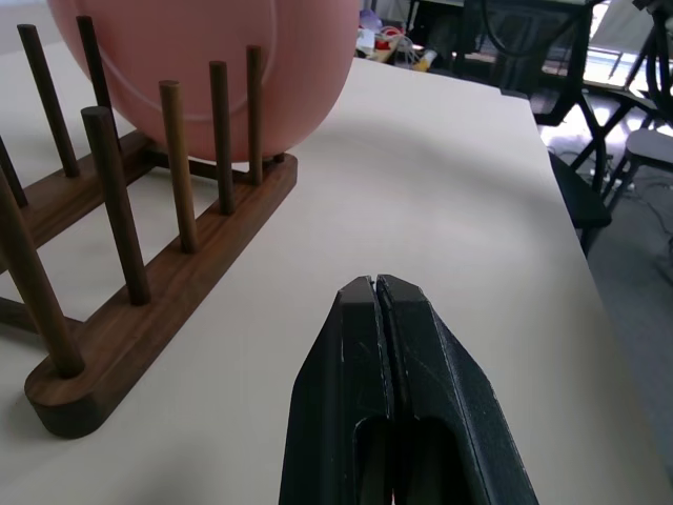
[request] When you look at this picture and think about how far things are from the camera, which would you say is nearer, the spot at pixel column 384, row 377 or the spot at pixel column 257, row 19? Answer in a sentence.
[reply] The spot at pixel column 384, row 377 is in front.
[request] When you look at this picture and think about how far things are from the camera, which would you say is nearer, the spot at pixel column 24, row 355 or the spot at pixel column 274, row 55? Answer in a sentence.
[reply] The spot at pixel column 24, row 355 is in front.
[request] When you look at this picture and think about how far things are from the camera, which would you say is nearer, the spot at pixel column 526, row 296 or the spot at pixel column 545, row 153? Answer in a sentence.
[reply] The spot at pixel column 526, row 296 is in front.
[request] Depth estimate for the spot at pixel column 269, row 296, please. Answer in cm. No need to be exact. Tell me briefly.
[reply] Estimated at 20 cm.
